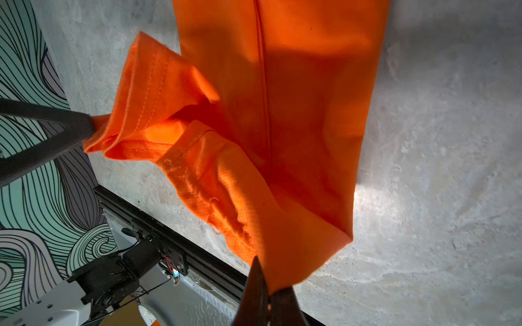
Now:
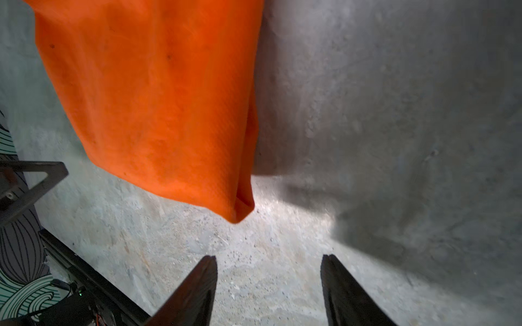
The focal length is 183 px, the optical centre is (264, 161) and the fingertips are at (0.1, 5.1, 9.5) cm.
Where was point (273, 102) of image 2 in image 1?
[379, 124]
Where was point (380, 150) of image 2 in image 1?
[456, 167]
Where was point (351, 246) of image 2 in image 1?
[417, 222]
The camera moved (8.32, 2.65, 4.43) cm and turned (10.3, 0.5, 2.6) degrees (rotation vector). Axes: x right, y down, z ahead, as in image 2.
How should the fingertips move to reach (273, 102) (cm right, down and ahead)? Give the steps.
Same point in image 1: (379, 124)
Lens distortion: small
With the camera's turn undone = (379, 124) rotated by (-10.3, -0.5, -2.6) degrees = (373, 153)
Shift in x = 373 - 273 = 100 px
Pixels from centre = 373 - 264 = 109 px
Depth = (focal length · move right - pixels from centre · move ahead) / shift = (183 · 8.32 - 109 · 4.43) / 100 = (1522.56 - 482.87) / 100 = 1039.69 / 100 = 10.4 cm
Right of the camera ≈ 0.5 cm
Down from the camera ≈ -3.1 cm
Offset = (right, down, depth) - fingertips = (0.5, -3.1, 10.4) - (0.1, 5.1, 9.5) = (0.4, -8.2, 0.9) cm
Between the fingers? no
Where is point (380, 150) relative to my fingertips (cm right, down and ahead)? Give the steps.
Same point in image 1: (456, 167)
Lens distortion: small
With the camera's turn undone = (456, 167) rotated by (-10.3, -0.5, -2.6) degrees = (457, 191)
Shift in x = 457 - 380 = 77 px
Pixels from centre = 457 - 264 = 193 px
Depth = (focal length · move right - pixels from centre · move ahead) / shift = (183 · 8.32 - 193 · 4.43) / 77 = (1522.56 - 854.99) / 77 = 667.57 / 77 = 8.7 cm
Right of the camera = (x - centre x) · depth / focal length = (380 - 264) · 8.7 / 183 = 5.5 cm
Down from the camera = (y - centre y) · depth / focal length = (150 - 161) · 8.7 / 183 = -0.5 cm
Offset = (right, down, depth) - fingertips = (5.5, -0.5, 8.7) - (0.1, 5.1, 9.5) = (5.4, -5.6, -0.8) cm
Between the fingers? no
